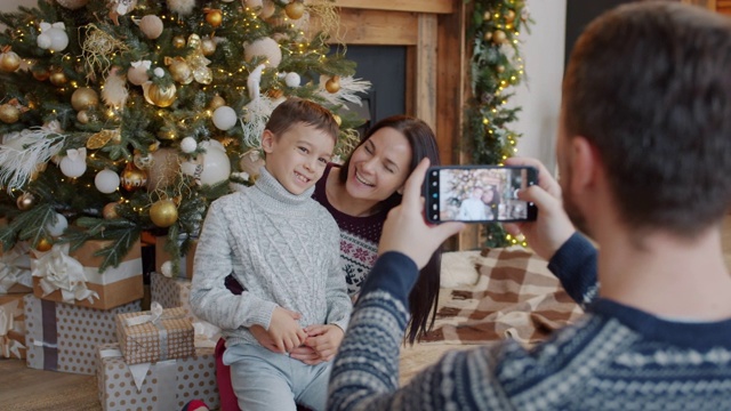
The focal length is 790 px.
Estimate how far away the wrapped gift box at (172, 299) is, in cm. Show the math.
Opposite edges: (152, 273), (194, 320)
True size: about 21.5 cm
Size in pixels = sqrt((194 - 152)^2 + (320 - 273)^2) = 63 px
Depth = focal length * true size / size in pixels = 790 * 21.5 / 63 = 269.6 cm
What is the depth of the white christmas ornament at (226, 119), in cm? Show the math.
Opposite edges: (211, 118), (237, 118)
True size: about 8.7 cm
Size in pixels = 237 - 211 = 26 px
Depth = focal length * true size / size in pixels = 790 * 8.7 / 26 = 264.3 cm
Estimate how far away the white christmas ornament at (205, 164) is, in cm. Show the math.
Opposite edges: (218, 142), (186, 175)
True size: about 15.4 cm
Size in pixels = sqrt((218 - 186)^2 + (175 - 142)^2) = 46 px
Depth = focal length * true size / size in pixels = 790 * 15.4 / 46 = 264.5 cm
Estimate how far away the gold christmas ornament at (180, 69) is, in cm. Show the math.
Opposite edges: (180, 57), (181, 83)
True size: about 8.3 cm
Size in pixels = sqrt((181 - 180)^2 + (83 - 57)^2) = 26 px
Depth = focal length * true size / size in pixels = 790 * 8.3 / 26 = 252.2 cm
